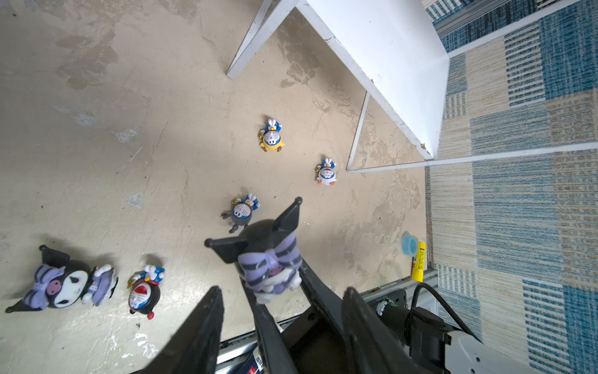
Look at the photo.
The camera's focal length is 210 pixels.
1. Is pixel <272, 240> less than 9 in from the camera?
Yes
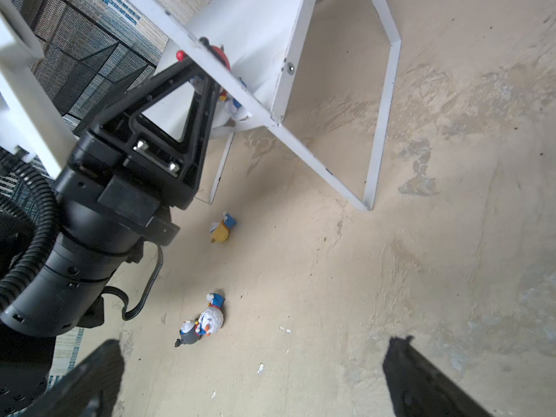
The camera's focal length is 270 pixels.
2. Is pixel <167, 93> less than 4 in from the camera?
No
